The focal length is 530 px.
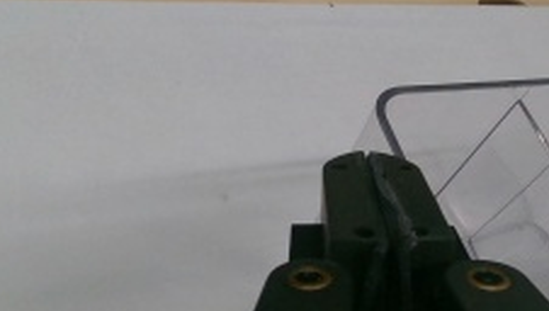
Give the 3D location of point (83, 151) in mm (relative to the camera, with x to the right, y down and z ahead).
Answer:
(-71, -1, 207)

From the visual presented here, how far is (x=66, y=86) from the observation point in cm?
22.4

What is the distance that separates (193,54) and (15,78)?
2.82 inches

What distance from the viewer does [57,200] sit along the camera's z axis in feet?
0.64

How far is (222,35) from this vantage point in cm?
25.8

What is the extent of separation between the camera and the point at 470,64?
0.926ft

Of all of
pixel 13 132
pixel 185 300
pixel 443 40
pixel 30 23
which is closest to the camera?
pixel 185 300

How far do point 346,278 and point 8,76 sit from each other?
0.19 meters

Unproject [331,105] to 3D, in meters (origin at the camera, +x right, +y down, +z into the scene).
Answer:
(0.027, -0.023, 0.246)

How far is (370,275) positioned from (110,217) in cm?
13.2

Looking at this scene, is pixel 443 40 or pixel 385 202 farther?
pixel 443 40

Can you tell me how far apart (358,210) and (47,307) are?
0.12 metres

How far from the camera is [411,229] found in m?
0.08

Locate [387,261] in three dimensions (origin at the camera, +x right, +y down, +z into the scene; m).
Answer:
(0.019, 0.017, 0.084)

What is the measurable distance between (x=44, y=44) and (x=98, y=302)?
0.12m

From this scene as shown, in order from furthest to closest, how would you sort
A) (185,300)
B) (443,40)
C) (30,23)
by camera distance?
1. (443,40)
2. (30,23)
3. (185,300)

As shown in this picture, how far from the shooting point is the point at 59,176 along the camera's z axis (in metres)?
0.20

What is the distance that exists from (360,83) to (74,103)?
0.13 m

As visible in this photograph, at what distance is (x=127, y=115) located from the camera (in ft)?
0.73

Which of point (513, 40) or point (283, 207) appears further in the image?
point (513, 40)

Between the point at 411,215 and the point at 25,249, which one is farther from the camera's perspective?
the point at 25,249

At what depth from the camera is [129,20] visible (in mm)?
252

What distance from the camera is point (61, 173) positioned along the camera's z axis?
0.657 ft
